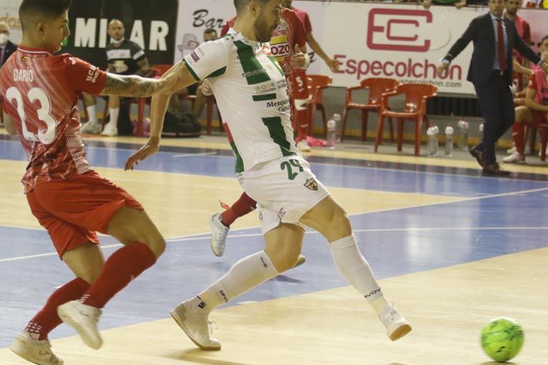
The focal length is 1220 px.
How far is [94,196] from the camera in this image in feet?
20.0

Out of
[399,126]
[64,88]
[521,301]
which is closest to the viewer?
[64,88]

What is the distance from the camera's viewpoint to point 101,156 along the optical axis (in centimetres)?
1811

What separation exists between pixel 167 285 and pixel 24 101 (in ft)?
9.39

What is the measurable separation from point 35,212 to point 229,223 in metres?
3.63

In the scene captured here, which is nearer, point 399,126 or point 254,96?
point 254,96

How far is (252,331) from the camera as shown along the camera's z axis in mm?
7234

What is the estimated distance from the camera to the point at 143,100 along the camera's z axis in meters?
22.6

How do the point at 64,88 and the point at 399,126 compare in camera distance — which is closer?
the point at 64,88

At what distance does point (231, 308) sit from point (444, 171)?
35.5 feet

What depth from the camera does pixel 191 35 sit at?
77.2ft

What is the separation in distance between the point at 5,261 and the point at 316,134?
14.4 meters

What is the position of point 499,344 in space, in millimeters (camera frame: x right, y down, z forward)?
(1198, 859, 6518)

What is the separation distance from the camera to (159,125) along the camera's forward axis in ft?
22.1

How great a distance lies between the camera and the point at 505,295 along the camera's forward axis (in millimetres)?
8671

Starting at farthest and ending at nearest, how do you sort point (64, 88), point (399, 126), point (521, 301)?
point (399, 126), point (521, 301), point (64, 88)

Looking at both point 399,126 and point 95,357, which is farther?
point 399,126

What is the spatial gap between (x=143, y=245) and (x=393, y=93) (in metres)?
15.5

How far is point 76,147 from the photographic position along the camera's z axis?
244 inches

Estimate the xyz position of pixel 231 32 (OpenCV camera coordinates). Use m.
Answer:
(-0.24, -0.85, 6.93)

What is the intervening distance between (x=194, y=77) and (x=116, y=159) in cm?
1119

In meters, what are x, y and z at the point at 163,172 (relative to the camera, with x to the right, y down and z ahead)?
(-1.49, -0.13, 16.43)

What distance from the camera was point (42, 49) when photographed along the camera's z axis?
241 inches
